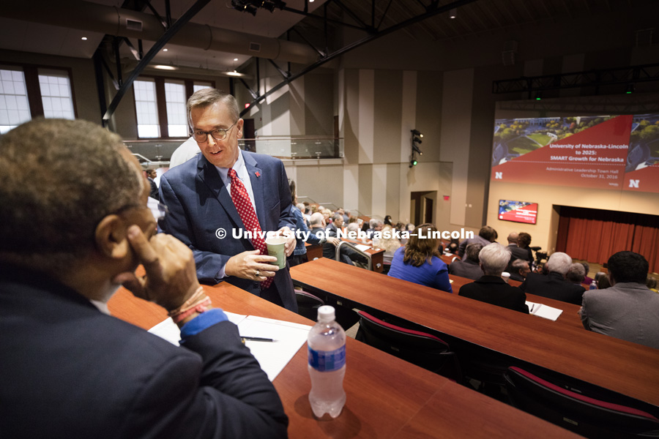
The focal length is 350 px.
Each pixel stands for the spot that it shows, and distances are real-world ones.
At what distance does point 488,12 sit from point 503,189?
5196 mm

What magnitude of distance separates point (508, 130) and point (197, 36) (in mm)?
9074

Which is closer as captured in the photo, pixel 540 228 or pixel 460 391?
pixel 460 391

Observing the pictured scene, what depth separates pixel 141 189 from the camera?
1.89 feet

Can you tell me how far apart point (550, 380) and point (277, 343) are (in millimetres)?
1122

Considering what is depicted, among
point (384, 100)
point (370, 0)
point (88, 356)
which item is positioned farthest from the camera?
point (384, 100)

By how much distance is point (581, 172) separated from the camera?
9.43m

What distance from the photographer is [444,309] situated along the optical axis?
167cm

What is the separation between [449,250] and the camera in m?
7.50

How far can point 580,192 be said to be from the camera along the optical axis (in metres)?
9.52

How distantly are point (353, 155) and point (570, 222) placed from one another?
23.1ft

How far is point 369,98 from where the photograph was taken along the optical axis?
11758 millimetres

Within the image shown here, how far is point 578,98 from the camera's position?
30.7ft

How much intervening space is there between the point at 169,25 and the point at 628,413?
8875mm

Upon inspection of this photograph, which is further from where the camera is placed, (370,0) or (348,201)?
(348,201)

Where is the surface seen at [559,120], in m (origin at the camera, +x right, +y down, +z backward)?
(6.40, -2.77, -9.63)

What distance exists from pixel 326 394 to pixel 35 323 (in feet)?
1.94

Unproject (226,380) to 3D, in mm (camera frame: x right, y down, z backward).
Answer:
(-182, 285, -612)

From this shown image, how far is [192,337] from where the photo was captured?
64cm

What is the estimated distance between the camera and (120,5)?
784 cm

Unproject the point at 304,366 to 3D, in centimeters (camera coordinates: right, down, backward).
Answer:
(-7, 41, -96)

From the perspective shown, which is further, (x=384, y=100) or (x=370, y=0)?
(x=384, y=100)

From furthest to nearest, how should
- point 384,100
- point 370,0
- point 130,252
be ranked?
1. point 384,100
2. point 370,0
3. point 130,252
